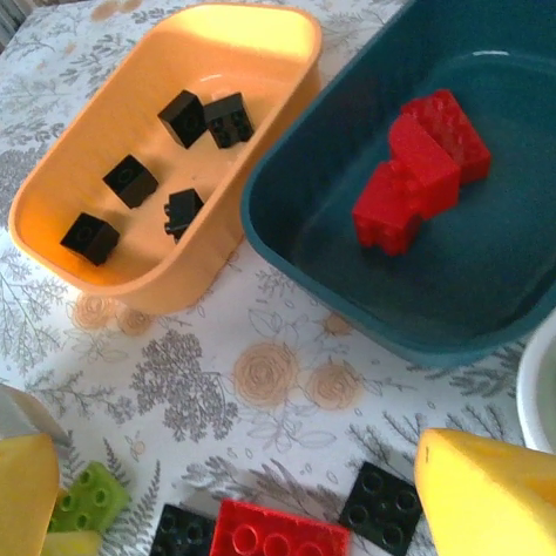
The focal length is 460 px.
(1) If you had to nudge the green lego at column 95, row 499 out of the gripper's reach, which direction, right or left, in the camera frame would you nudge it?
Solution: left
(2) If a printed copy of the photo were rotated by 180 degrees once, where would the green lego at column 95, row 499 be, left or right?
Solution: right
